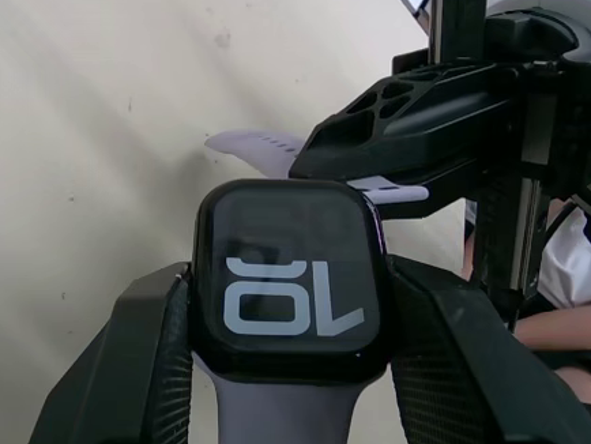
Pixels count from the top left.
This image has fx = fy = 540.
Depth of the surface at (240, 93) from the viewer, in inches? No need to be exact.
~10 inches.
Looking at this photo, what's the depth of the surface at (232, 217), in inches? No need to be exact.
~4 inches.
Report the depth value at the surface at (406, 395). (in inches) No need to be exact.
~3 inches.
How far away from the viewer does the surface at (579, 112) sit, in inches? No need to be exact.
~6 inches.
